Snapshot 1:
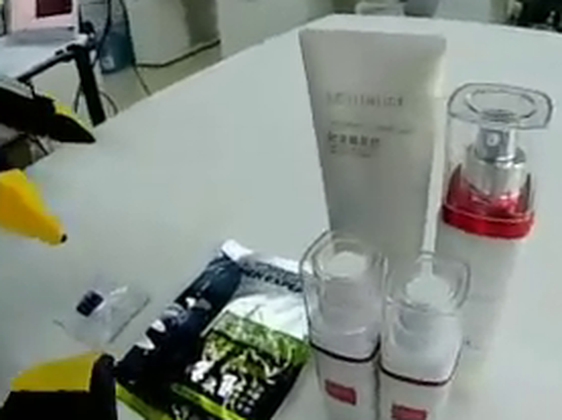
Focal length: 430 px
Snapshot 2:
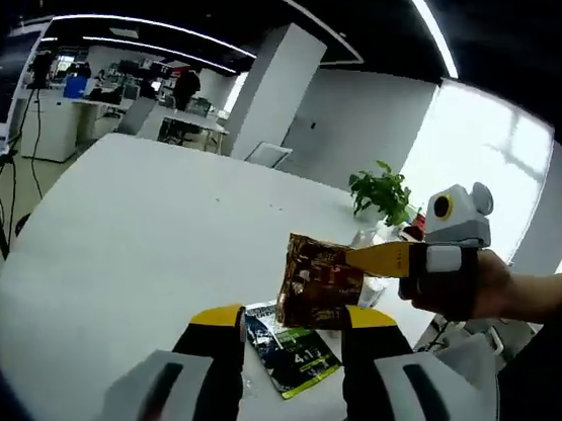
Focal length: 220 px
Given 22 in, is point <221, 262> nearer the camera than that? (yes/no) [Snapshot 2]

Yes.

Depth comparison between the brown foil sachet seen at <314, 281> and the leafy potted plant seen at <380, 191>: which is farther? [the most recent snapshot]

It's the leafy potted plant.

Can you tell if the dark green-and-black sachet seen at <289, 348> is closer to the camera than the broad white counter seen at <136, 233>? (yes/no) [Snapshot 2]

Yes.

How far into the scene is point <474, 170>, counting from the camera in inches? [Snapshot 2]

Roughly 65.8 in.

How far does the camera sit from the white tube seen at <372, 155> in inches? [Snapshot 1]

The white tube seen at <372, 155> sits about 6.8 in away.

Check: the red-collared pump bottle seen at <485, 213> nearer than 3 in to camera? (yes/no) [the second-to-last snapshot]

No.

